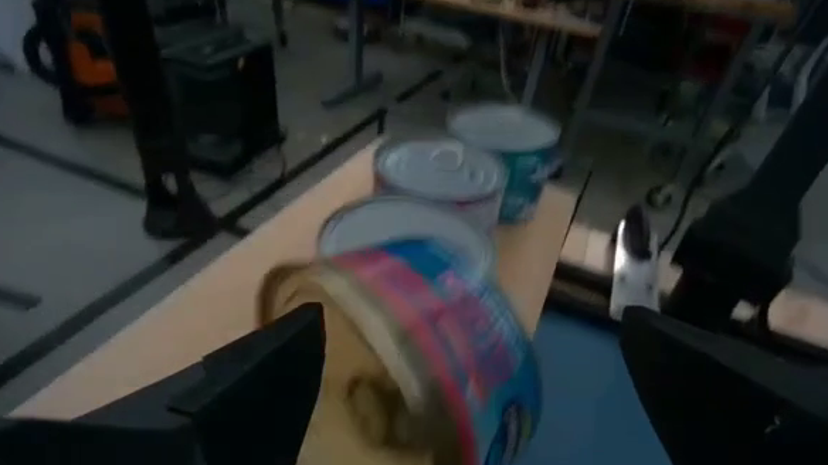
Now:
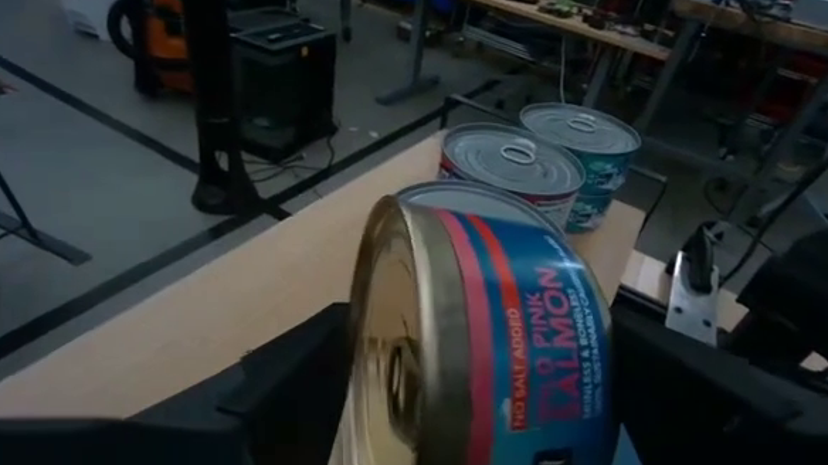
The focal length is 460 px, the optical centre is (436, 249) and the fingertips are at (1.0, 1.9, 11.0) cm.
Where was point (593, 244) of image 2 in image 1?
[529, 234]
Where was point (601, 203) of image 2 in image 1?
[533, 193]
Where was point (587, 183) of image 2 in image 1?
[513, 180]
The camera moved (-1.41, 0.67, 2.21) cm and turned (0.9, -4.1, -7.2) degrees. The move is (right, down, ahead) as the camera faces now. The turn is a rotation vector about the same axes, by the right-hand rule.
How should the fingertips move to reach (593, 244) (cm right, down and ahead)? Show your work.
Match in image 1: (529, 234)
Lens distortion: small
With the camera's turn undone = (529, 234) rotated by (-0.9, 4.1, 7.2) degrees = (564, 255)
Shift in x = 564 − 593 = -29 px
Pixels from centre = 564 − 436 = 128 px
Depth = (focal length × move right − pixels from centre × move ahead) ÷ shift = (460 × (-1.41) − 128 × 2.21) ÷ (-29) = (-648.6 − 282.88) ÷ (-29) = -931.48 ÷ (-29) = 32.1 cm
Right of the camera = (x − centre x) × depth ÷ focal length = (593 − 436) × 32.1 ÷ 460 = 11.0 cm
Down from the camera = (y − centre y) × depth ÷ focal length = (244 − 249) × 32.1 ÷ 460 = -0.3 cm
From the fingertips = (right, down, depth) − fingertips = (11.0, -0.3, 32.1) − (1.0, 1.9, 11.0) = (10.0, -2.2, 21.1) cm
Between the fingers? no
